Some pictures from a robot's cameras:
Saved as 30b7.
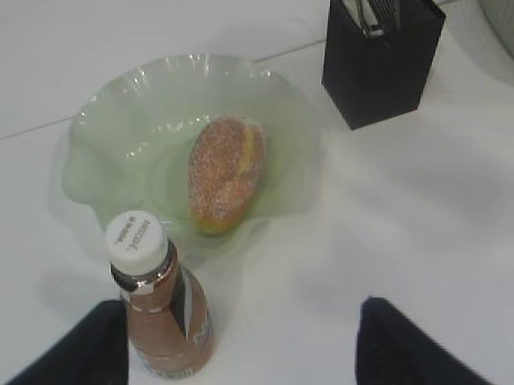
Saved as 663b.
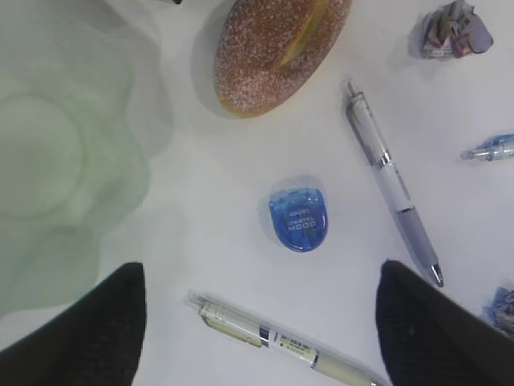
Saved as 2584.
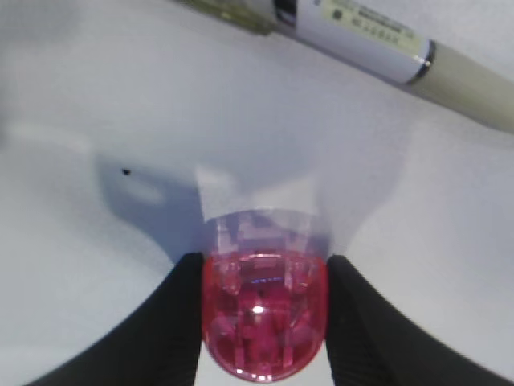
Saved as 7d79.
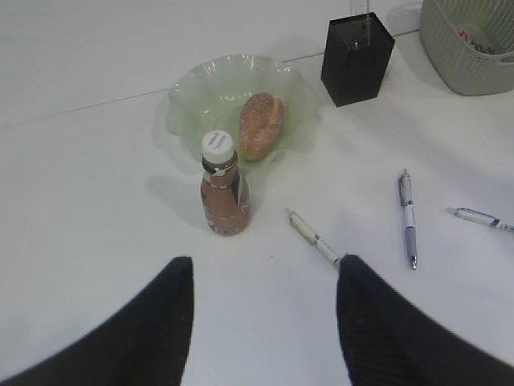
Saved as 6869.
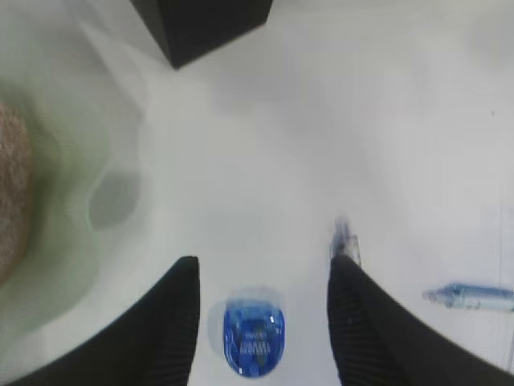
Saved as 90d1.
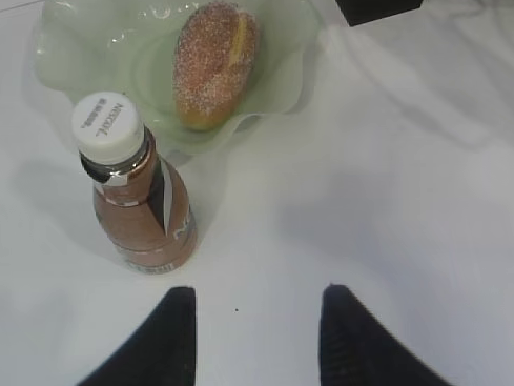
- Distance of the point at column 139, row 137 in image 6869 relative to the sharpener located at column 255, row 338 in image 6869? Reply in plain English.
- Taking depth into account, the sharpener located at column 255, row 338 in image 6869 and the point at column 139, row 137 in image 6869 are 13.8 cm apart.
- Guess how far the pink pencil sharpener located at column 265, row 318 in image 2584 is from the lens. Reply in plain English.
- The image puts the pink pencil sharpener located at column 265, row 318 in image 2584 at a depth of 10.9 cm.
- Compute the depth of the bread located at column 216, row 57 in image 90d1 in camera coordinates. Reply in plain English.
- The depth at the bread located at column 216, row 57 in image 90d1 is 38.0 cm.
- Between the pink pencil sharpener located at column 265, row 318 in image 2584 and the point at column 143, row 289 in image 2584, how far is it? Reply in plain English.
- The point at column 143, row 289 in image 2584 and the pink pencil sharpener located at column 265, row 318 in image 2584 sit about 4.1 cm from each other.
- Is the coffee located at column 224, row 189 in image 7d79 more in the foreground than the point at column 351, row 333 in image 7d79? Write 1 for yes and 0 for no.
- 0
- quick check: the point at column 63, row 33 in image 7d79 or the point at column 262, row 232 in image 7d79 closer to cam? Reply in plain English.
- Measured from the camera, the closer of the point at column 63, row 33 in image 7d79 and the point at column 262, row 232 in image 7d79 is the point at column 262, row 232 in image 7d79.
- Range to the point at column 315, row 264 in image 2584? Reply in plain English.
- Along the camera's viewing axis, the point at column 315, row 264 in image 2584 is 10.9 cm out.
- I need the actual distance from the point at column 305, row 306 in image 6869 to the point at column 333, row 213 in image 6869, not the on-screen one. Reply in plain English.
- The Euclidean distance from the point at column 305, row 306 in image 6869 to the point at column 333, row 213 in image 6869 measures 6.2 cm.
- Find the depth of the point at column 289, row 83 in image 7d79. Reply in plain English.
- The point at column 289, row 83 in image 7d79 is at a depth of 61.0 cm.
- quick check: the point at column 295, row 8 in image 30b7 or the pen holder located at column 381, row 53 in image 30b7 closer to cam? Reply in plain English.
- In the depth comparison of the point at column 295, row 8 in image 30b7 and the pen holder located at column 381, row 53 in image 30b7, the closer one is the pen holder located at column 381, row 53 in image 30b7.
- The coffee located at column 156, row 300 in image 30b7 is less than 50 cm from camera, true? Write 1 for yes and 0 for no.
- 1
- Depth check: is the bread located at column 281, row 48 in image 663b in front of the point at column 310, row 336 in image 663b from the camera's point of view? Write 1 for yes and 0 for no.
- 1
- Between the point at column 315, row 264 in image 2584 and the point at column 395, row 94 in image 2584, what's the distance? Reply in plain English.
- The point at column 315, row 264 in image 2584 and the point at column 395, row 94 in image 2584 are 5.0 cm apart.
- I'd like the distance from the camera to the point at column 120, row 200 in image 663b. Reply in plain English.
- The point at column 120, row 200 in image 663b lies at roughly 30.3 cm from the camera.
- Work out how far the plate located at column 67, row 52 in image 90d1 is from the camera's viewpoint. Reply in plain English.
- The distance from the camera to the plate located at column 67, row 52 in image 90d1 is 40.3 cm.
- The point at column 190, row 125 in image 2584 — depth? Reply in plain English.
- The depth of the point at column 190, row 125 in image 2584 is 10.3 cm.
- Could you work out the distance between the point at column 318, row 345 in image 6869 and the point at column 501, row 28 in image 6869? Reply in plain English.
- distance from the point at column 318, row 345 in image 6869 to the point at column 501, row 28 in image 6869 is roughly 25.2 cm
